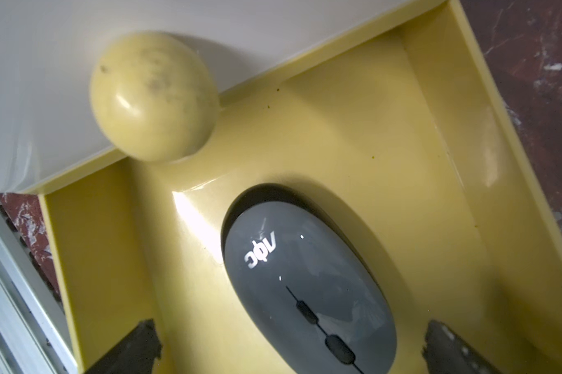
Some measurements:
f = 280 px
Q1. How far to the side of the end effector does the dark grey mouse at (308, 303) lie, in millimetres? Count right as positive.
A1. 8

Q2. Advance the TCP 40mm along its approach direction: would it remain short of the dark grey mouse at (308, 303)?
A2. Nope

